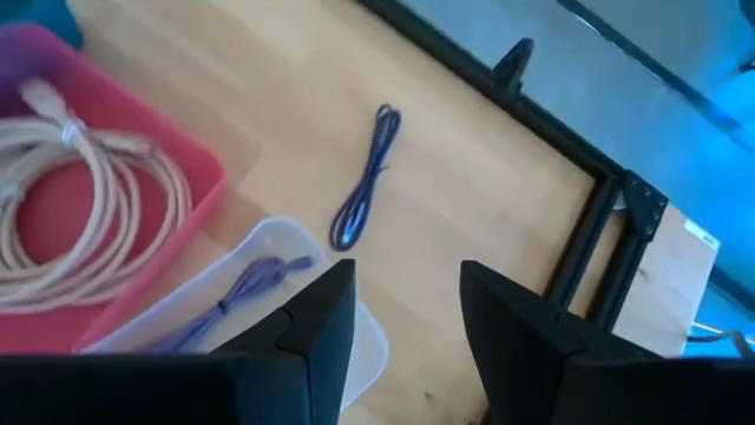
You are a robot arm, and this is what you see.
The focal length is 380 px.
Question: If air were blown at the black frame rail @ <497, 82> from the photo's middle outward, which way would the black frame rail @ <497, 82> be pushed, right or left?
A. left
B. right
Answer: B

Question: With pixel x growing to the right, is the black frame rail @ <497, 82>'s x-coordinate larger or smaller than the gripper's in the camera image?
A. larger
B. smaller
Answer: A

